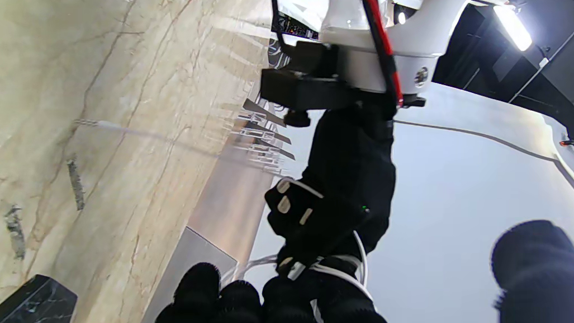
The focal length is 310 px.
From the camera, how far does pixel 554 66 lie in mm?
2932

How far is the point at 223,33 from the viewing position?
0.501m

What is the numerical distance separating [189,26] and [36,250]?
10.87 inches

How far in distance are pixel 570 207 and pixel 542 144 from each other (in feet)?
1.012

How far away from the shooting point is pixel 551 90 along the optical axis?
9.564 feet

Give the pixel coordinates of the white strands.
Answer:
(346,275)

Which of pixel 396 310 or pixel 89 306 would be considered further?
pixel 396 310

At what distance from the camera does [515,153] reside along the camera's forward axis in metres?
1.085

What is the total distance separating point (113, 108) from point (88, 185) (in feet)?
0.217

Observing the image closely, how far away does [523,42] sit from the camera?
298.9 cm

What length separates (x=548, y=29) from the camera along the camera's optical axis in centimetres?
309.2

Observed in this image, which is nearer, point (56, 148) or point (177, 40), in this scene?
point (56, 148)

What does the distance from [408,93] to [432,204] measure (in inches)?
29.71

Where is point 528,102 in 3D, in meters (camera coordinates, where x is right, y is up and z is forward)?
(2.494, 0.606, 3.183)

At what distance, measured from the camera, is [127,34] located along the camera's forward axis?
0.247m

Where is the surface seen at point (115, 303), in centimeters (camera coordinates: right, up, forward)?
(-20.3, -16.8, 35.3)

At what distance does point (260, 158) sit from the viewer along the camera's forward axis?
2.714 ft

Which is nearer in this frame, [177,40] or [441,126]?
[177,40]
